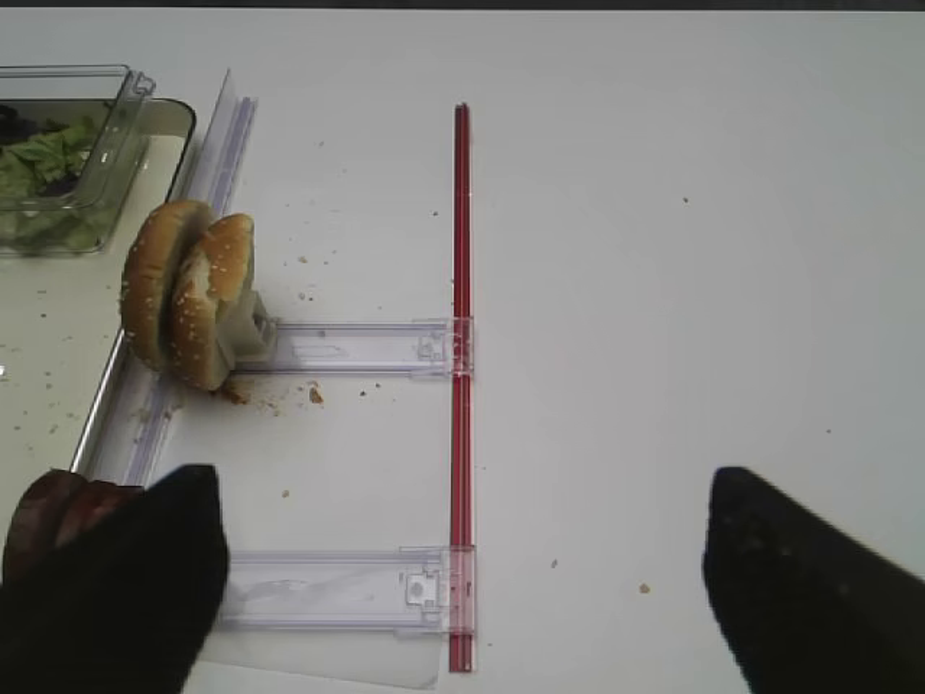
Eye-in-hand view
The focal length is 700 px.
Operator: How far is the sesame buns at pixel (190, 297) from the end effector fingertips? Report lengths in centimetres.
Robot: 25.2 centimetres
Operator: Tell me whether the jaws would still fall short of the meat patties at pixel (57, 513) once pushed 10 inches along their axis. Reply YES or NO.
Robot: NO
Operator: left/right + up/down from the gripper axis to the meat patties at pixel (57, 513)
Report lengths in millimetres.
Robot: 157 millimetres to the left / 94 millimetres down
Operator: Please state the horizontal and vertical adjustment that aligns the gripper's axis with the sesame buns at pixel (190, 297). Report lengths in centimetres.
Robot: 12.7 centimetres to the left / 3.5 centimetres down
